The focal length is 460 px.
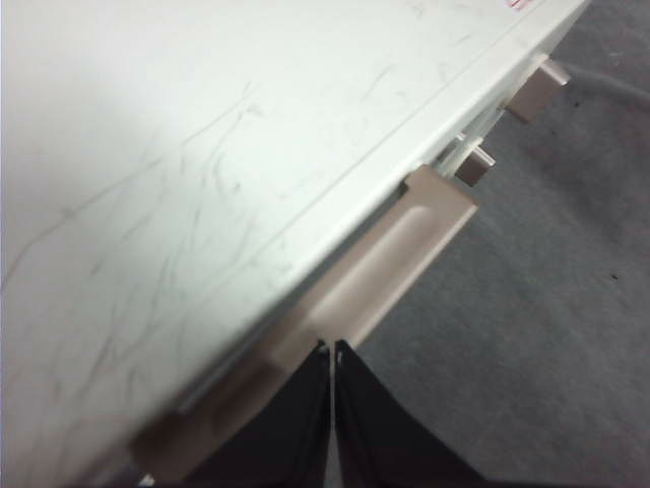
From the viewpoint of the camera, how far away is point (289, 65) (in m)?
0.17

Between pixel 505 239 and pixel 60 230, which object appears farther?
pixel 505 239

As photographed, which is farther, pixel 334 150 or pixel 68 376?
pixel 334 150

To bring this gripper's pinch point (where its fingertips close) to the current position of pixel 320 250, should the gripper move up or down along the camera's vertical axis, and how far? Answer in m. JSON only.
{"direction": "up", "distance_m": 0.028}

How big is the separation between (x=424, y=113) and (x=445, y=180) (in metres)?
0.03

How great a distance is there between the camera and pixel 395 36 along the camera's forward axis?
18.0 cm

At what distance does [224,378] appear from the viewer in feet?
0.43

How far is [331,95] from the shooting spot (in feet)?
0.54

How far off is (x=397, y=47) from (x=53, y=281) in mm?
142

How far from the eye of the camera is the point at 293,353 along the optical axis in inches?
5.47

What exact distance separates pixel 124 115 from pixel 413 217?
0.332 ft

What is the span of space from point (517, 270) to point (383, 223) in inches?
10.42

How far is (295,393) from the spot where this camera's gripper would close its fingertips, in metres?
0.03

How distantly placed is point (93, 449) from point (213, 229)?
0.06m

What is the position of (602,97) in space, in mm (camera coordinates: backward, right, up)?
(-489, 285, 156)

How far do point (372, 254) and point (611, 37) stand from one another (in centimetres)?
54.2

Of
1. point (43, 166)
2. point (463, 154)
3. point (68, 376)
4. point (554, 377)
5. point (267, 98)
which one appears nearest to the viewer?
point (68, 376)

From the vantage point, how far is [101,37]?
157 millimetres

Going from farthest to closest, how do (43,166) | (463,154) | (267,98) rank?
1. (463,154)
2. (267,98)
3. (43,166)

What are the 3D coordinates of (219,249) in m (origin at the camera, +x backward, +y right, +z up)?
(-0.134, -0.033, -0.001)

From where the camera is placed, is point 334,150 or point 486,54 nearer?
point 334,150

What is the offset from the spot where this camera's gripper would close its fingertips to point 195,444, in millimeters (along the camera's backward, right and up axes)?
(-1, -38, -24)

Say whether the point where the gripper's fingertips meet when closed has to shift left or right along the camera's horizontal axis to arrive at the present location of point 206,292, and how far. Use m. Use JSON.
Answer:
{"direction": "left", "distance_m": 0.036}

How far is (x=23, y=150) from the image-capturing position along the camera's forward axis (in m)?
0.14

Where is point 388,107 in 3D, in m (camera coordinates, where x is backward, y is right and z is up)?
(-0.166, 0.020, 0.049)

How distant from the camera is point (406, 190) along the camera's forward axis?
171 mm

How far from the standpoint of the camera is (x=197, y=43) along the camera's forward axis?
0.16 metres
